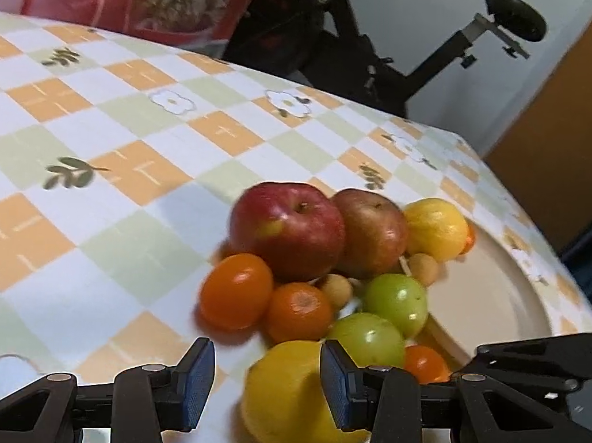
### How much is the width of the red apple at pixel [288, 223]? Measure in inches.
2.7

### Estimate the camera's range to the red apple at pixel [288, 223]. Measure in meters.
0.237

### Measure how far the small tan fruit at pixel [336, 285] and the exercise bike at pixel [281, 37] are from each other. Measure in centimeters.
132.8

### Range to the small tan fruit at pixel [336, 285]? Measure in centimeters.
26.8

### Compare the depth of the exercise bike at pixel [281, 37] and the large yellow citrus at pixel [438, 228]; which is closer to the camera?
large yellow citrus

